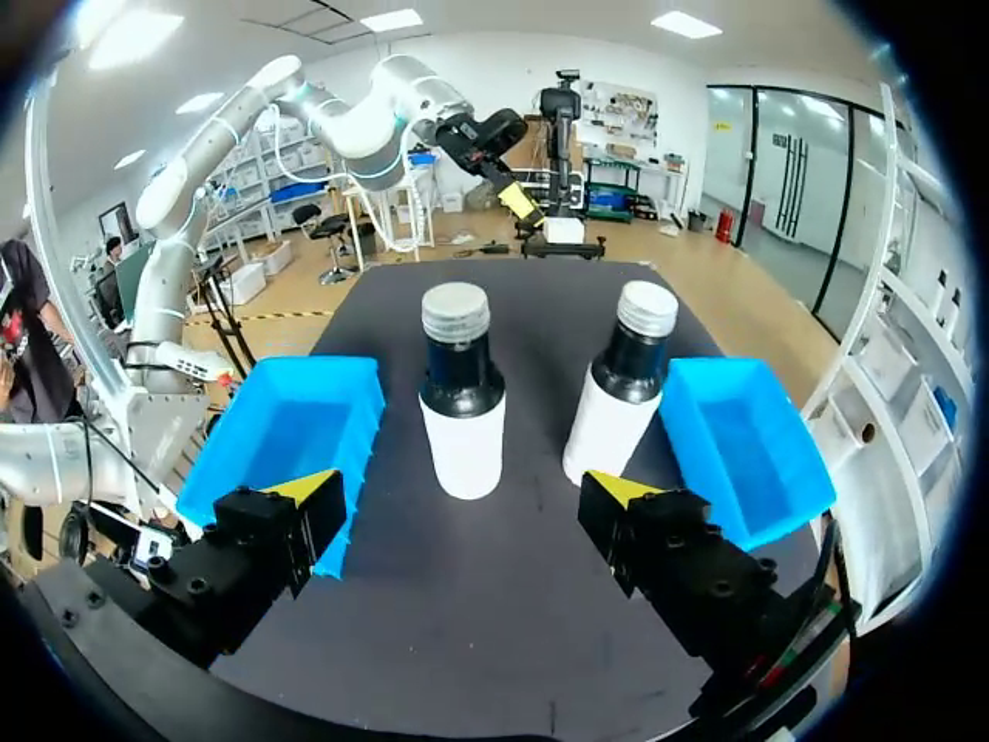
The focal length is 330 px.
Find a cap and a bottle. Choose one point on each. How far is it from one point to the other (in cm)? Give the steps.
Cap: pixel (455, 308), depth ≈ 18.1 cm
Bottle: pixel (623, 382), depth ≈ 21.3 cm
Offset in the image plane ≈ 12.3 cm
Depth offset = 21.3 - 18.1 = 3.2 cm
Distance = sqrt(offset in the image plane^2 + depth offset^2) = sqrt(12.3^2 + 3.2^2) = 12.7 cm
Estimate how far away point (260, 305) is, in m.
2.20
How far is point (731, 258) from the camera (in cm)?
266.5
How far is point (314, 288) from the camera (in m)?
2.32
